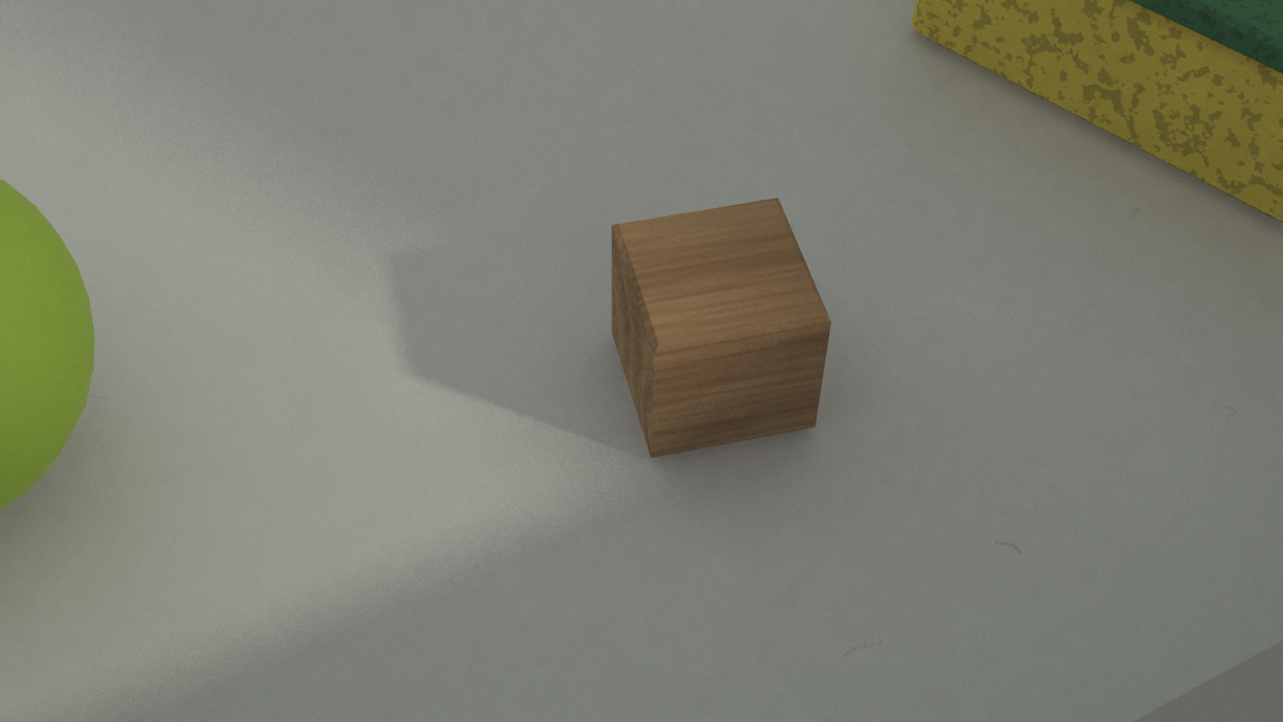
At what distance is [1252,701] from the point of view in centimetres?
15.7

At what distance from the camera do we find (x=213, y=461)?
26.7cm

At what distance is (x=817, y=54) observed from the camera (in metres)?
0.334

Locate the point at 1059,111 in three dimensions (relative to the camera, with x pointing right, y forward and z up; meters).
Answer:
(0.081, 0.324, 0.049)

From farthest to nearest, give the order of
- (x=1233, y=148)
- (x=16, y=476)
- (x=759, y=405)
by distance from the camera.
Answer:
(x=1233, y=148)
(x=759, y=405)
(x=16, y=476)

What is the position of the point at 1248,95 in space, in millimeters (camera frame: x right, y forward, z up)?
(106, 292, 46)

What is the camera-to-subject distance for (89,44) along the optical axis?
1.093 ft

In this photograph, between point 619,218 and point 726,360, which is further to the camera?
point 619,218

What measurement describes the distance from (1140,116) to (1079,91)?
13 mm

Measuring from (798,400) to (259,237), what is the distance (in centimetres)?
10.3

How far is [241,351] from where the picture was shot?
0.924 feet

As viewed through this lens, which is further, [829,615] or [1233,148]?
[1233,148]

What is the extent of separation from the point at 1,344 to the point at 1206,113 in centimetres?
20.7

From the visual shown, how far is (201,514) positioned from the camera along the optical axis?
0.260 m

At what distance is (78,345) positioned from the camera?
0.243 meters

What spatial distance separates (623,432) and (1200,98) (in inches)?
4.79

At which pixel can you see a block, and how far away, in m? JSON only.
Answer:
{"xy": [717, 326], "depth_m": 0.250}

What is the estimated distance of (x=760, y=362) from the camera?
25.5 cm
